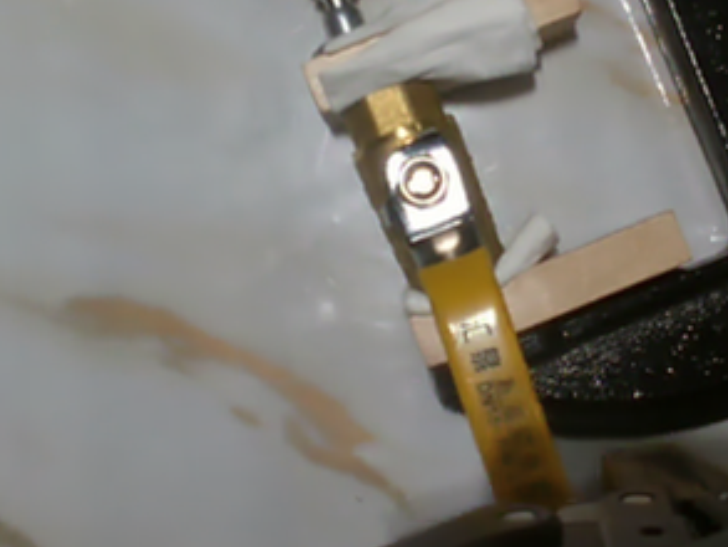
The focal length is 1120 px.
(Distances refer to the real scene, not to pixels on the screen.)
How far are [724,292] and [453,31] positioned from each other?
100 mm

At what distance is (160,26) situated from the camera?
32.4 centimetres

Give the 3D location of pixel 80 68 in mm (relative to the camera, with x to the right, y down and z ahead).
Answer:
(-80, -59, 326)

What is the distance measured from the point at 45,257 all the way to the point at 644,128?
6.84 inches

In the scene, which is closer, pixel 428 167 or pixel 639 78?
pixel 428 167

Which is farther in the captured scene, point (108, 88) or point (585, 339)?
point (108, 88)

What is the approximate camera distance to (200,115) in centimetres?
32.3

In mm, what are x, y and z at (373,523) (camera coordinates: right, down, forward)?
(3, 70, 319)

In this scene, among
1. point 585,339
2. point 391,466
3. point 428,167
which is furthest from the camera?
point 391,466

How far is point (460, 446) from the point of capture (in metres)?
0.318

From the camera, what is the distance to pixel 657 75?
0.314 metres

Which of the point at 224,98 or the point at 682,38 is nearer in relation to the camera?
the point at 682,38

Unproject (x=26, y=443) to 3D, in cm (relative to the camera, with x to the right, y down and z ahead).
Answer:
(-9.4, 4.7, 32.6)

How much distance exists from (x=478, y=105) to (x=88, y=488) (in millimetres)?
153

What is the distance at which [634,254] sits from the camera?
28.8cm

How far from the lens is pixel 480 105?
317mm

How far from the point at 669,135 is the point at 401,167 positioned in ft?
0.290

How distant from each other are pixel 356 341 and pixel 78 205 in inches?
3.46

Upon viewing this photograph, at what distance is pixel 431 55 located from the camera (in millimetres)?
286

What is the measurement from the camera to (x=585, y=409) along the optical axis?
29.8 centimetres

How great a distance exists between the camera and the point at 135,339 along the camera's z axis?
1.064 ft

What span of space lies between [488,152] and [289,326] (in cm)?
7.5

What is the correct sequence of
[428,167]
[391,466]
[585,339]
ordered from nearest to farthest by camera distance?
[428,167], [585,339], [391,466]
